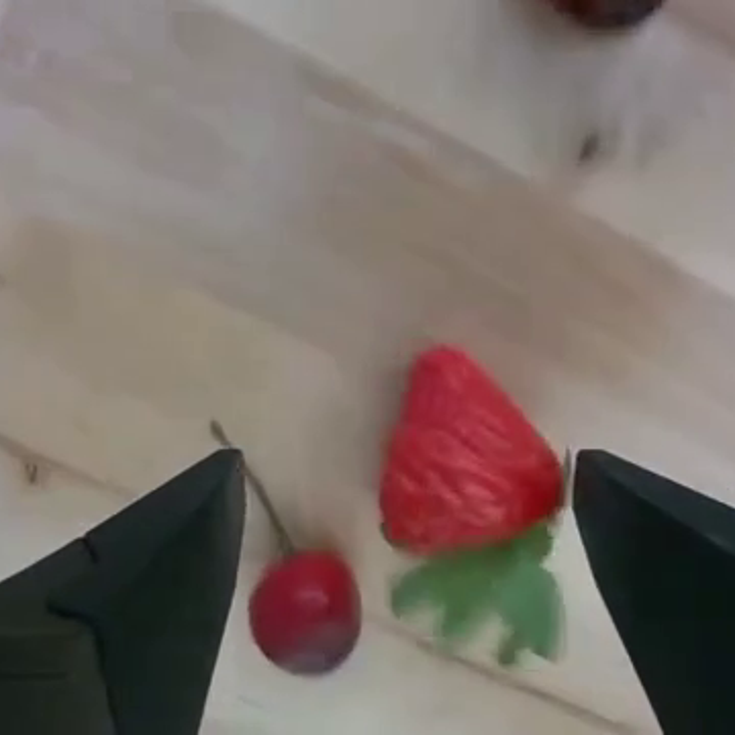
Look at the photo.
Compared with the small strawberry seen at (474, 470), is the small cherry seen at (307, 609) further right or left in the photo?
left
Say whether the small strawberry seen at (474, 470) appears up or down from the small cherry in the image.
up
